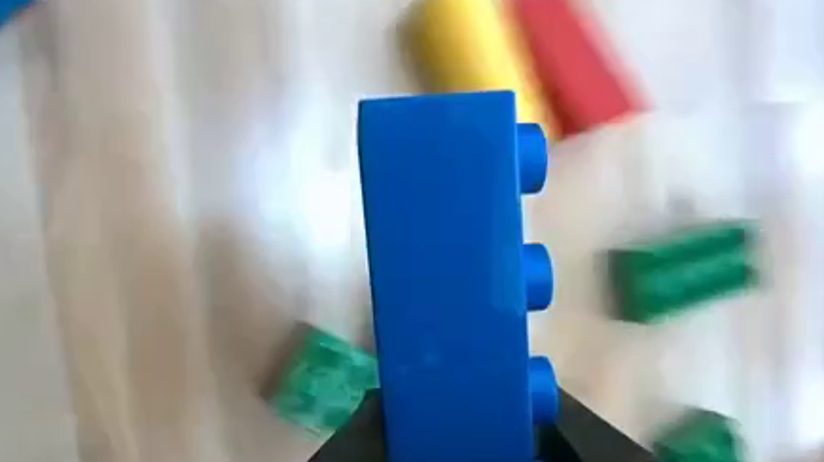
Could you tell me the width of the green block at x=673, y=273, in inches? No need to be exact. 1 in
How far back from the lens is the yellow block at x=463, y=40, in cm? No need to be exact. 21 cm
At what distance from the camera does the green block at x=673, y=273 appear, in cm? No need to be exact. 26 cm
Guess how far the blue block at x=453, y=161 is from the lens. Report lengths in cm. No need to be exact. 7 cm
